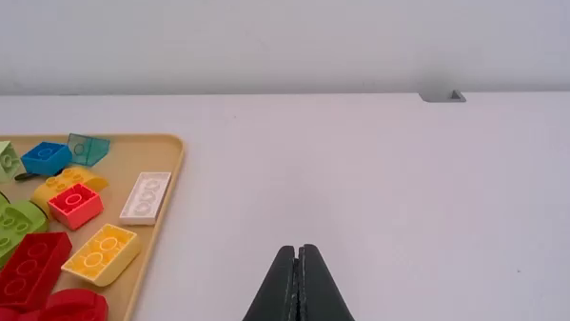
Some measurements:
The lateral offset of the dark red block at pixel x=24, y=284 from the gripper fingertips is 19 centimetres left.
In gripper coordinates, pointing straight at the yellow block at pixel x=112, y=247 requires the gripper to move down.
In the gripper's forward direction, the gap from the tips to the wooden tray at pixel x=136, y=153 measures 31 centimetres.
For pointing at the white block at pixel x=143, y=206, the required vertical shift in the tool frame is down.
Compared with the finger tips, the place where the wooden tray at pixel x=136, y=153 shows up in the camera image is higher.
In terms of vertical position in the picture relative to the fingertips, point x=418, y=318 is further down.
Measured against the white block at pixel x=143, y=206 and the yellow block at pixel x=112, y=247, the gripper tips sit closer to the yellow block.
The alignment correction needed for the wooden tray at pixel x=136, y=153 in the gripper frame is 18 centimetres left and 14 centimetres down.
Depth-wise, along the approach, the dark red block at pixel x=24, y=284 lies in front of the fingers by 12 centimetres.
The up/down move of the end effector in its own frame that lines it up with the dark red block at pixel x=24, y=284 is 14 centimetres down.
